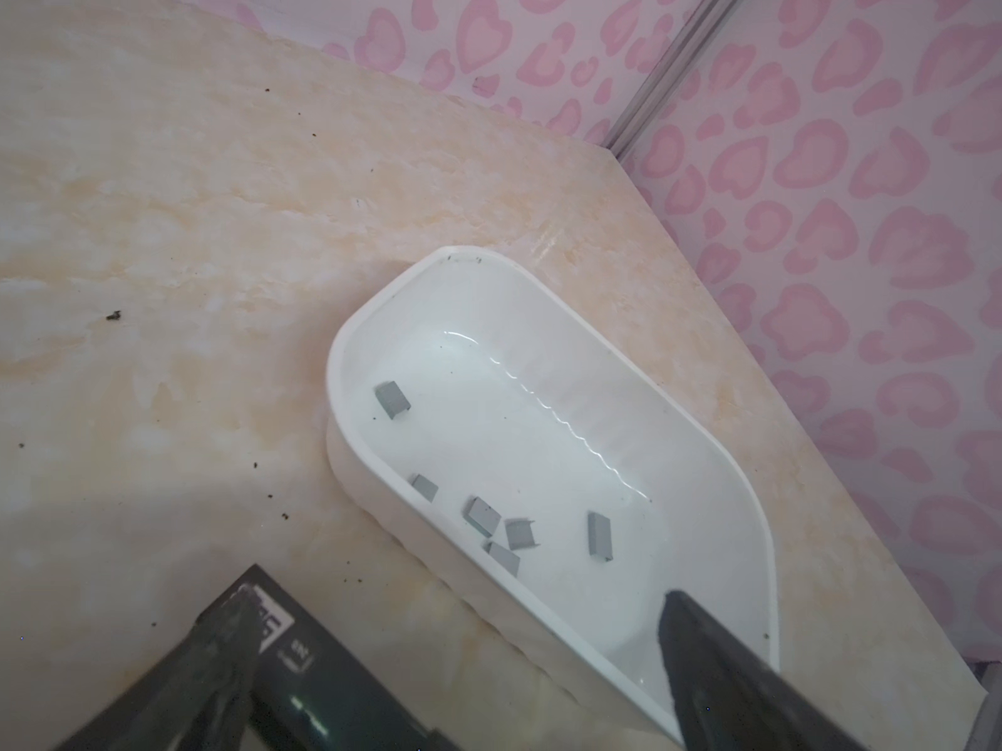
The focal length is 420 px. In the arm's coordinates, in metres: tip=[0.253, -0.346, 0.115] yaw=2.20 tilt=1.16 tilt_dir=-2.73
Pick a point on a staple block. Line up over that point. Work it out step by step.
Staple block: at (394, 402)
Spot straight below the gripper: (330, 664)
Error right in the image ≈ 0.014 m
Error up in the image ≈ 0.118 m
Image right, in the arm's axes = (cos(yaw), sin(yaw)) = (cos(2.20), sin(2.20)) = (-0.589, 0.808)
Image up, in the arm's axes = (-sin(yaw), cos(yaw)) = (-0.808, -0.589)
Move = error right * image right + error up * image up = 0.014 * (-0.589, 0.808) + 0.118 * (-0.808, -0.589) = (-0.104, -0.058) m
Goal = tip + move = (0.253, -0.346) + (-0.104, -0.058) = (0.149, -0.404) m
Distance to move = sqrt((-0.104)^2 + (-0.058)^2) = 0.119 m
Already lined up (within 0.02 m)? 0.119 >= 0.02, so no
